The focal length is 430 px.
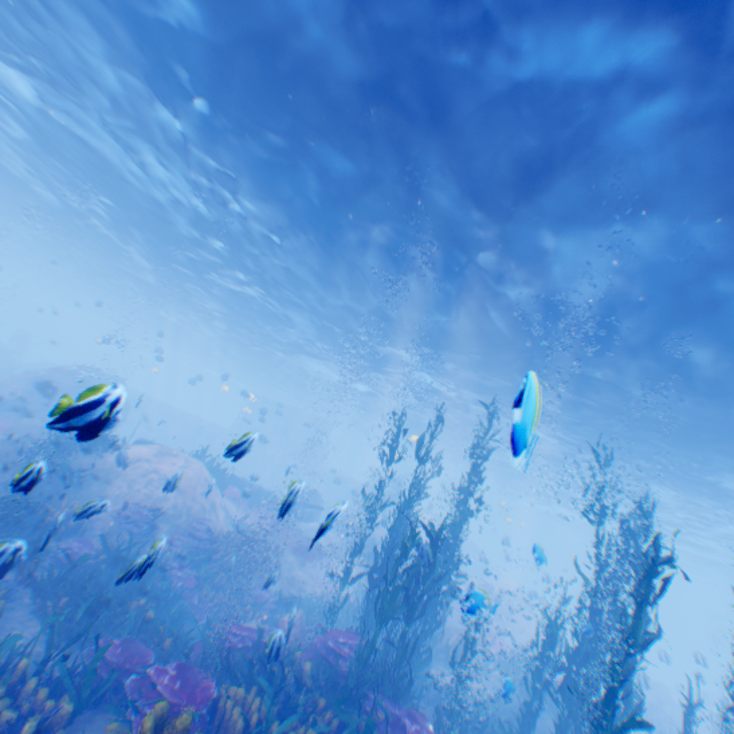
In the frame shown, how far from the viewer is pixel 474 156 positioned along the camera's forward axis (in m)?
9.73

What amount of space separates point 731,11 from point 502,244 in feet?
22.3

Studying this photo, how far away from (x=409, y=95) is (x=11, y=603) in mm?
13857

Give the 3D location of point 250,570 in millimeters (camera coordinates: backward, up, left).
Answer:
(-16691, -7587, 4326)

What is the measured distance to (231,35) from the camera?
31.3 feet

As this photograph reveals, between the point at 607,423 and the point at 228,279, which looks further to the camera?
the point at 228,279

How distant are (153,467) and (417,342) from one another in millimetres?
12613

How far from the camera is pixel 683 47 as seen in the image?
6211 mm

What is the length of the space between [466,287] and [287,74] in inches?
334

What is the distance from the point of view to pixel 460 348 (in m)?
19.9

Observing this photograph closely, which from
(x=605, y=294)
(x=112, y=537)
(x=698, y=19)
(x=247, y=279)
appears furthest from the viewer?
(x=247, y=279)

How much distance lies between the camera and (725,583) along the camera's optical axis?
1957 inches

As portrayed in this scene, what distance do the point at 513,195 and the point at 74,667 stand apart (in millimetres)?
12726

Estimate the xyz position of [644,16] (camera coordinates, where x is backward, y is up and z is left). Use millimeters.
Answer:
(-6078, 5322, -4218)

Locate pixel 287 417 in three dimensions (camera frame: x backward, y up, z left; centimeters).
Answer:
(-4591, -522, 821)

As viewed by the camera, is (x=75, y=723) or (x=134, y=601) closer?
(x=75, y=723)

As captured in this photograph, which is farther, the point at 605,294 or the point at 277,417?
the point at 277,417

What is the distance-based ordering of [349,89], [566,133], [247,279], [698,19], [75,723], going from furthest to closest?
[247,279], [349,89], [566,133], [75,723], [698,19]

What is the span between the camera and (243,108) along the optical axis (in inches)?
453

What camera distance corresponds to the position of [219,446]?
4181 centimetres

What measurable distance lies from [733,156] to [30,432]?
2737 cm

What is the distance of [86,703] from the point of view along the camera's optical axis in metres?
7.29

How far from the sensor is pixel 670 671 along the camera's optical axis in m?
68.4
